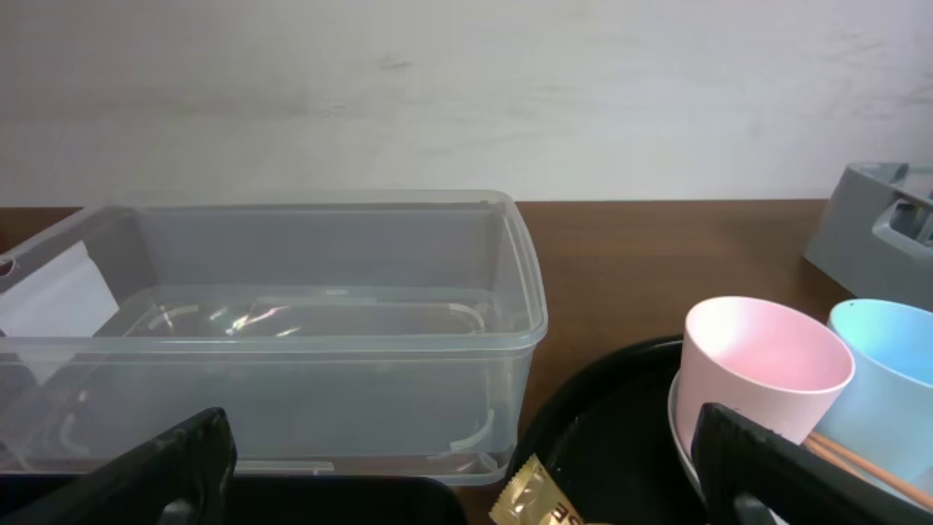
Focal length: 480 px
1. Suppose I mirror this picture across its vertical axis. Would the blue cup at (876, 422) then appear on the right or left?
left
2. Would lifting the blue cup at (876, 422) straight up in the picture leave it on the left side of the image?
no
